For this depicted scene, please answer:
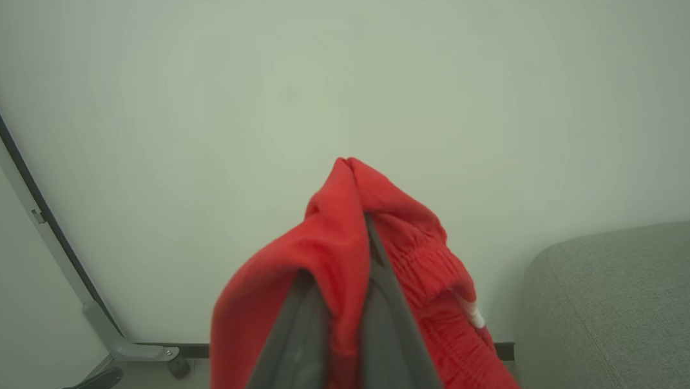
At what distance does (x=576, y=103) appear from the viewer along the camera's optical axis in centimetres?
43.5

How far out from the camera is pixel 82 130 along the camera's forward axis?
26.59 inches

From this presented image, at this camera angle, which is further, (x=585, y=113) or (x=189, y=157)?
(x=189, y=157)

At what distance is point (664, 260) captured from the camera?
32.9 cm

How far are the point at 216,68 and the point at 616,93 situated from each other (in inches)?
24.60

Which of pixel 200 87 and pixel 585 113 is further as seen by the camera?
pixel 200 87

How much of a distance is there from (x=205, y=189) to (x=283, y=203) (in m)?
0.17

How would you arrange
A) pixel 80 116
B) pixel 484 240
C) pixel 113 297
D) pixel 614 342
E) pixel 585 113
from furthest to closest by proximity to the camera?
1. pixel 113 297
2. pixel 80 116
3. pixel 484 240
4. pixel 585 113
5. pixel 614 342

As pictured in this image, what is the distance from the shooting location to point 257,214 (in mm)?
649

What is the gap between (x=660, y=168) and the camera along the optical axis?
1.434 ft

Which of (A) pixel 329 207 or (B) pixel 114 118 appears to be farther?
(B) pixel 114 118

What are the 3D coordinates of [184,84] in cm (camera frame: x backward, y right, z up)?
(-58.1, -28.8, 19.8)

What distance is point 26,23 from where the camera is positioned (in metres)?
0.61

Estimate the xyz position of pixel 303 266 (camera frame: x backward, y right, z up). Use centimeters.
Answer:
(-7.8, -1.0, -1.8)

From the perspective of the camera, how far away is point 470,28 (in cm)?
43.6

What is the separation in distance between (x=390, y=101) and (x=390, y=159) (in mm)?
95

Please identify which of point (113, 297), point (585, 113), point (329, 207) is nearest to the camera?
point (329, 207)

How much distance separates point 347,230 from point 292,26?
501 millimetres

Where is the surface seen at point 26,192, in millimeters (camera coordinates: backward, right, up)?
(-739, -752, 5)

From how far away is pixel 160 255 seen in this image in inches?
29.73

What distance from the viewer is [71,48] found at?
0.61m

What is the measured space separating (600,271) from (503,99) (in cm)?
26.9

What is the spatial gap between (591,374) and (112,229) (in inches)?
37.03
